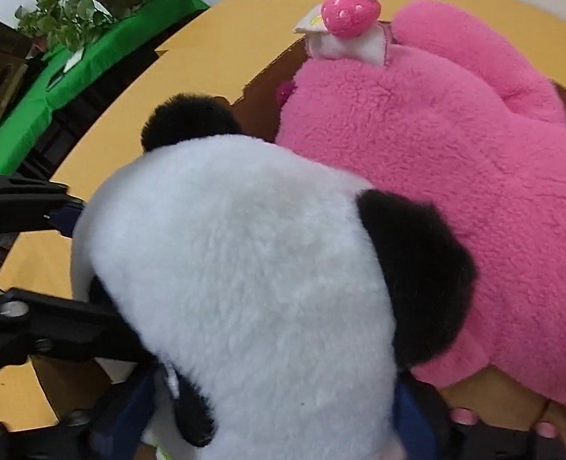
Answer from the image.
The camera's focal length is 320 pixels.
<question>whether the surface at [123, 23] is farther from the viewer than the surface at [155, 92]
Answer yes or no.</question>
<answer>yes</answer>
<question>Which object has the greater depth, the surface at [474, 242] or the surface at [295, 18]?</question>
<answer>surface at [295, 18]</answer>
<question>Camera-to-surface at [188, 299] range in centimetres? A rough figure will do. Number only.</question>
<answer>8</answer>
<question>Guess how far the surface at [336, 371] is from the lens. Use centimetres. A rough figure will do. Number only.</question>
<answer>8</answer>
<question>Could you estimate how far the surface at [246, 272] is from the camera in centimetres? A rough figure will do. Number only.</question>
<answer>8</answer>
<question>Now find how far the surface at [336, 371] is from the surface at [188, 299]. Use centimetres. A rough figure will do. Number only.</question>
<answer>5</answer>
